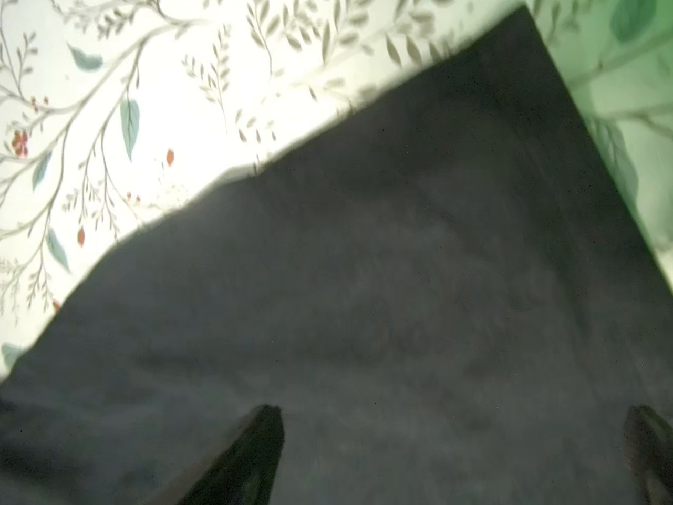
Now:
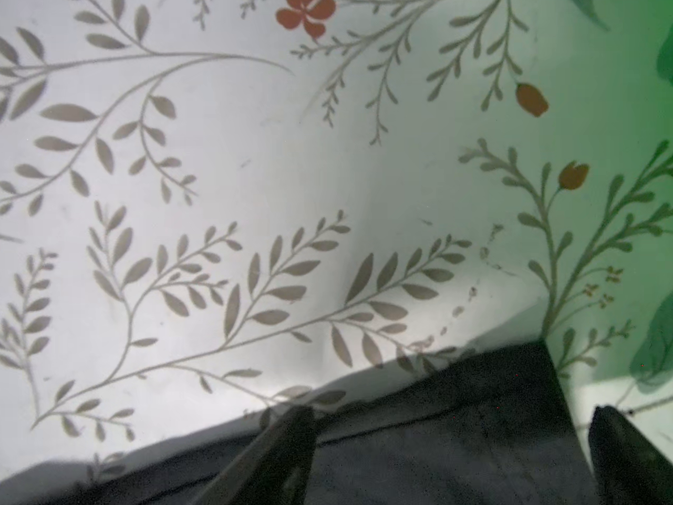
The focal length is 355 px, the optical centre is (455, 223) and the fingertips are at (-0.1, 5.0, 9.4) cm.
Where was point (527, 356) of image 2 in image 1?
[522, 26]
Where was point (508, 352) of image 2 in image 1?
[508, 23]
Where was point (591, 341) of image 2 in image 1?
[575, 9]
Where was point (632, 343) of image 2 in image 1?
[610, 4]
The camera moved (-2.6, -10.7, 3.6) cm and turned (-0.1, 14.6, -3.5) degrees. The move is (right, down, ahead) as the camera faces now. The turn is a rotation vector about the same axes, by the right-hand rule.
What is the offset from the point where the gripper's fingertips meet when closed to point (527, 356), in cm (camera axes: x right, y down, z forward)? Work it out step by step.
Match in image 1: (522, 26)
Lens distortion: small
With the camera's turn undone = (522, 26) rotated by (0.1, -14.6, 3.5) degrees = (442, 31)
Parallax in y = 31 - 356 = -325 px
Pixels from centre = 31 - 223 = -192 px
Depth = (focal length × move down - pixels from centre × move ahead) / parallax = (355 × (-10.7) - (-192) × 3.6) / (-325) = (-3798.5 - (-691.2)) / (-325) = -3107.3 / (-325) = 9.6 cm
Right of the camera ≈ 1.9 cm
Down from the camera ≈ 3.4 cm
Offset = (right, down, depth) - fingertips = (1.9, 3.4, 9.6) - (-0.1, 5.0, 9.4) = (2.0, -1.6, 0.2) cm
Is that point where the fingertips would close? maybe
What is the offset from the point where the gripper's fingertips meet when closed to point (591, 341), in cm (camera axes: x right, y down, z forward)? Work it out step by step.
Match in image 1: (575, 9)
Lens distortion: small
With the camera's turn undone = (575, 9) rotated by (0.1, -14.6, 3.5) degrees = (492, 24)
Parallax in y = 24 - 341 = -317 px
Pixels from centre = 24 - 223 = -199 px
Depth = (focal length × move down - pixels from centre × move ahead) / parallax = (355 × (-10.7) - (-199) × 3.6) / (-317) = (-3798.5 - (-716.4)) / (-317) = -3082.1 / (-317) = 9.7 cm
Right of the camera ≈ 3.8 cm
Down from the camera ≈ 3.0 cm
Offset = (right, down, depth) - fingertips = (3.8, 3.0, 9.7) - (-0.1, 5.0, 9.4) = (3.9, -2.0, 0.3) cm
Is that point where the fingertips would close? maybe
